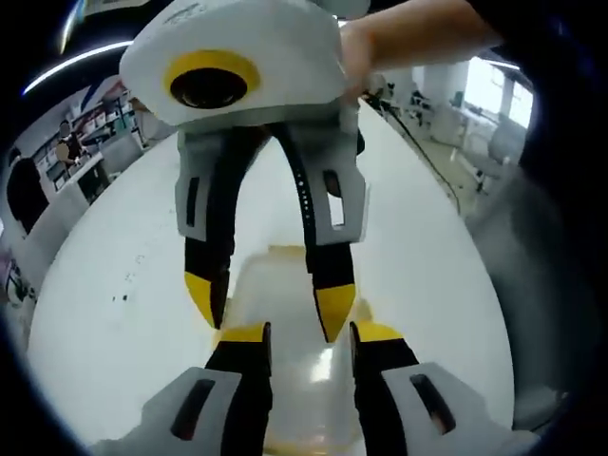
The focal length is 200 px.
Please determine how far apart the yellow latch seen at (285, 253) and the spot at pixel (182, 265) are. [cm] A rough figure will do. Say it as you would aloud.
Answer: sixteen centimetres
Let me know the depth of the spot at pixel (282, 186). [cm] A rough figure will do. Say it as you would aloud.
Answer: forty centimetres
For my depth test, please say which of the spot at pixel (309, 321) and the spot at pixel (182, 265) is the farther object.
Answer: the spot at pixel (182, 265)
Which one is deeper in the image, the spot at pixel (451, 255) or the spot at pixel (335, 180)?
Answer: the spot at pixel (451, 255)
I'm trying to tell which is farther from the camera, the spot at pixel (214, 305) or the spot at pixel (379, 237).
Answer: the spot at pixel (379, 237)
I need the actual distance from the spot at pixel (451, 255) to the spot at pixel (309, 321), not the on-screen one. [cm] A rough figure will do. Say it as you would aloud.
Answer: twenty-four centimetres
Is the yellow latch seen at (285, 253) nearer than 20 centimetres to the camera or not? Yes or no?
Answer: no
